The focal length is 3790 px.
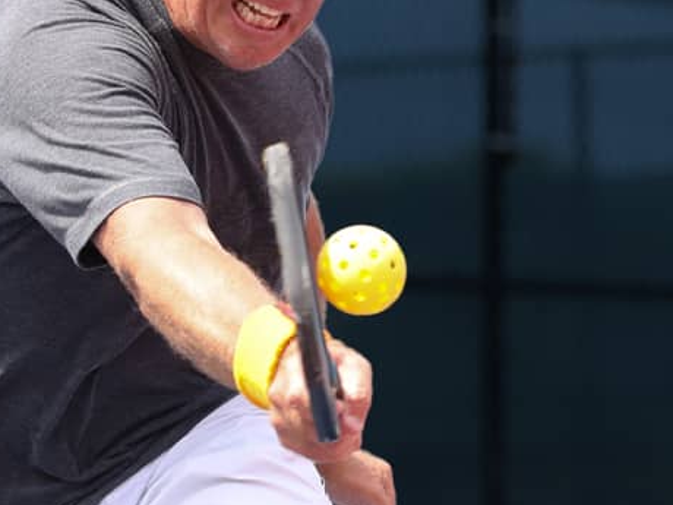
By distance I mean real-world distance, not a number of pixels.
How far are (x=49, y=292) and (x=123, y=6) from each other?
0.45 m

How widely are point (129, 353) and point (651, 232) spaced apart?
846 cm

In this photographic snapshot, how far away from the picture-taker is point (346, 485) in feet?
20.2

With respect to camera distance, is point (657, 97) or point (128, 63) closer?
point (128, 63)

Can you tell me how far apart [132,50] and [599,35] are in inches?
360

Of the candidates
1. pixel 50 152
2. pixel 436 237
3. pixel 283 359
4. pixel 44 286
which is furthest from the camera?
pixel 436 237

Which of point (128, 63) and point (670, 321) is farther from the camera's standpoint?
point (670, 321)

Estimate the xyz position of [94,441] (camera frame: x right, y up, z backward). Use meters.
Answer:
(-0.37, -0.29, -5.79)

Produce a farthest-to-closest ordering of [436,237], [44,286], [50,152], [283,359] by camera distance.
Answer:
[436,237], [44,286], [50,152], [283,359]

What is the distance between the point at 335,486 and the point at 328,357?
2.48 metres

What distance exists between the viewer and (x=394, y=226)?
1348cm

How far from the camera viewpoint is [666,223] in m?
14.1

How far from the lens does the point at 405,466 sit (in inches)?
528

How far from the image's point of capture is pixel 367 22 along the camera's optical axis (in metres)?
13.5

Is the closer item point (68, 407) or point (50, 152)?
point (50, 152)

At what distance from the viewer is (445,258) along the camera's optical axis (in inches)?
534

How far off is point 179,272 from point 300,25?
1.08 meters

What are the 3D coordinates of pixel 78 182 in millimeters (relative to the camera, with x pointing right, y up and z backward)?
(-299, 81, -4394)

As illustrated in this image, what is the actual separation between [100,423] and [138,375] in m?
0.10

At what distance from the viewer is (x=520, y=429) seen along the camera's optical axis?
44.6 ft

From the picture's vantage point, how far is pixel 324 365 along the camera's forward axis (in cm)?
360

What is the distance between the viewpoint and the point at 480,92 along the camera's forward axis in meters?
13.6

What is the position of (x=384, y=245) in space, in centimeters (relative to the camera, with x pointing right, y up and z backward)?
(5, 1, -434)
